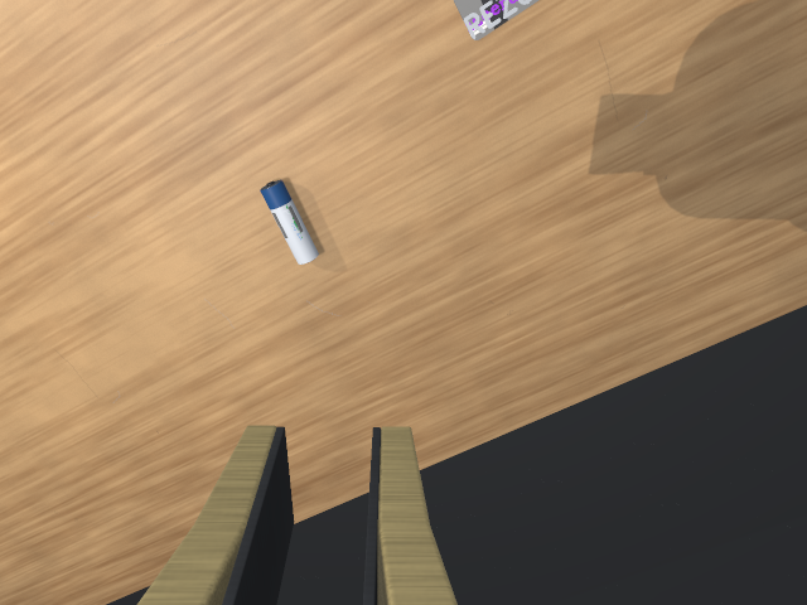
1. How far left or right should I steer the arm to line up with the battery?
left: 5.1cm
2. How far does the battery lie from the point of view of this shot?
30.6cm
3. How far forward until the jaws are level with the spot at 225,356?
24.2cm
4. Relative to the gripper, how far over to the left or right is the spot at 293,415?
left: 6.6cm
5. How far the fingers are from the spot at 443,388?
29.4cm
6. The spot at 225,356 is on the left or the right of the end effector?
left
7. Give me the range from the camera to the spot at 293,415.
38.8cm
